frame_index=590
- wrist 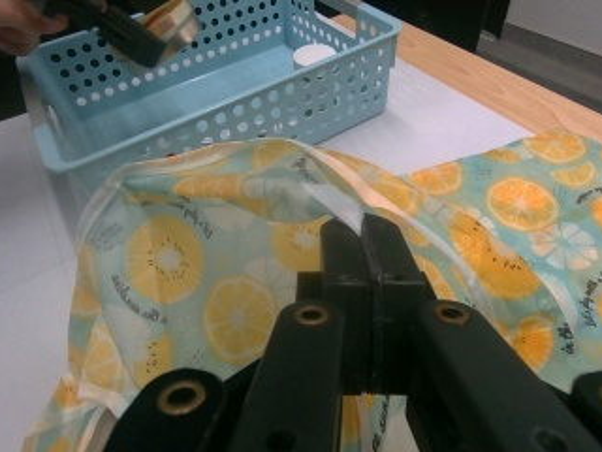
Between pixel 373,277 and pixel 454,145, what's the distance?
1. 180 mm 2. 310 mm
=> 2. 310 mm
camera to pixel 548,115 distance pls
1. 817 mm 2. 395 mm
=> 2. 395 mm
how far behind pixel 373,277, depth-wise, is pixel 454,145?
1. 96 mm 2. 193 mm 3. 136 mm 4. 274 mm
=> 4. 274 mm
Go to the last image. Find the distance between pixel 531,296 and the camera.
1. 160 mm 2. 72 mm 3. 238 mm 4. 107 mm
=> 3. 238 mm
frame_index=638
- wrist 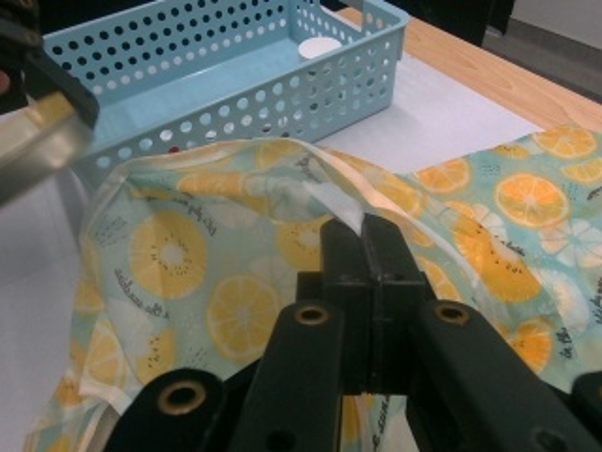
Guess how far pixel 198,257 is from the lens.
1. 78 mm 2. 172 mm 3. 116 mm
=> 2. 172 mm
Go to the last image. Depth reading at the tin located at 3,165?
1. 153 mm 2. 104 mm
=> 1. 153 mm
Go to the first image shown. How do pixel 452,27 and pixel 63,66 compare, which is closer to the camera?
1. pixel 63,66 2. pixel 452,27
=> 1. pixel 63,66
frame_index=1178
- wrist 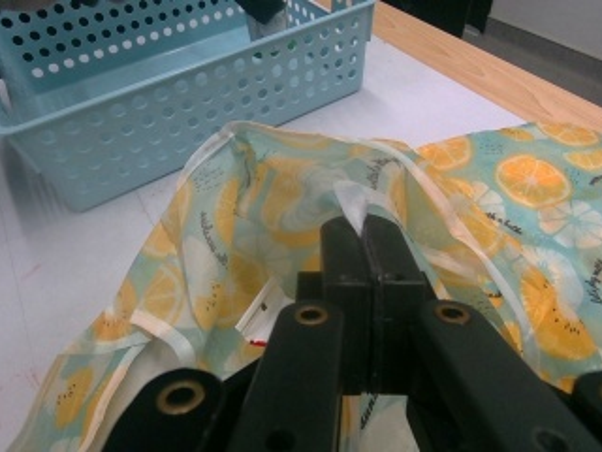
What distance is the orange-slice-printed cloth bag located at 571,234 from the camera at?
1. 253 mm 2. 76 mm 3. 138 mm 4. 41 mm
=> 1. 253 mm
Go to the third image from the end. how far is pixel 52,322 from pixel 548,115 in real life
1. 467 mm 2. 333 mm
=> 1. 467 mm
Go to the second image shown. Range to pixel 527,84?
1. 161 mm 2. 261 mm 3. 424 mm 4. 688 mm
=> 3. 424 mm
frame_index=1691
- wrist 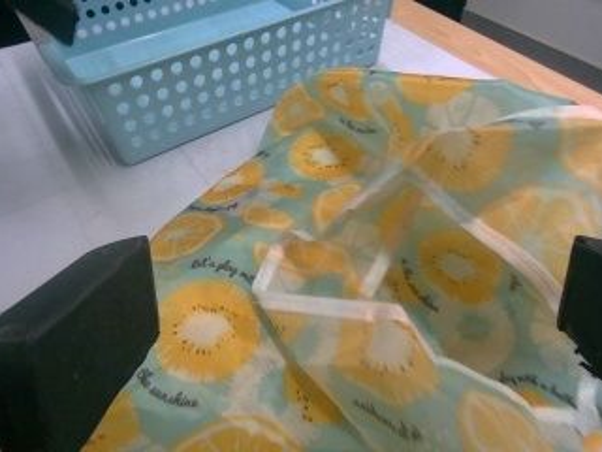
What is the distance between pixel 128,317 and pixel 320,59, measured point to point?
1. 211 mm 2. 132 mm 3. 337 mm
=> 3. 337 mm
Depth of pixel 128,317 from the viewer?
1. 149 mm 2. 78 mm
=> 2. 78 mm
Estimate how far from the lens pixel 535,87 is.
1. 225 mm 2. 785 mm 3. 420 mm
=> 3. 420 mm
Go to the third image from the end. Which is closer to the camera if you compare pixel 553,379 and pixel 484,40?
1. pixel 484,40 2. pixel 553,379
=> 2. pixel 553,379
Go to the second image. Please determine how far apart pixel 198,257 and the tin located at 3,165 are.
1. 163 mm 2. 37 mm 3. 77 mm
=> 3. 77 mm
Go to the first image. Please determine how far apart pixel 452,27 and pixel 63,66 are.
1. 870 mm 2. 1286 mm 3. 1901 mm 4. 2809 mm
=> 2. 1286 mm
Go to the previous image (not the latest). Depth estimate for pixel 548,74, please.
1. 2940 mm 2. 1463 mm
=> 2. 1463 mm
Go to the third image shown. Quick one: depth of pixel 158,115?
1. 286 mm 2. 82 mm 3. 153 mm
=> 1. 286 mm
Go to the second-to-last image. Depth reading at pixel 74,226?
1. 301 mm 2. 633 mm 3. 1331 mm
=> 1. 301 mm
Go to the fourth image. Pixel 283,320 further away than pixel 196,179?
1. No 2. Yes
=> 1. No
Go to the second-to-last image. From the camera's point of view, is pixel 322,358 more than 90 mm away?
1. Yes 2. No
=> 2. No
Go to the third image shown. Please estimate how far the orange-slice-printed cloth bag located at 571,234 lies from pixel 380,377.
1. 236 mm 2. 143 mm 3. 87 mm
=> 1. 236 mm
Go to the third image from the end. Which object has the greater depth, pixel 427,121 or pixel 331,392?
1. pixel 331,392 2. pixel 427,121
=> 2. pixel 427,121
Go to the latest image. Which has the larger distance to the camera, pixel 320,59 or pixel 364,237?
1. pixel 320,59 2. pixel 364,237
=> 1. pixel 320,59
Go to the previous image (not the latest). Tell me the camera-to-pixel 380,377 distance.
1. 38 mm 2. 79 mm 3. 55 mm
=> 2. 79 mm
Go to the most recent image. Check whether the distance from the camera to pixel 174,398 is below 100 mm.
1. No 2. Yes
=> 1. No
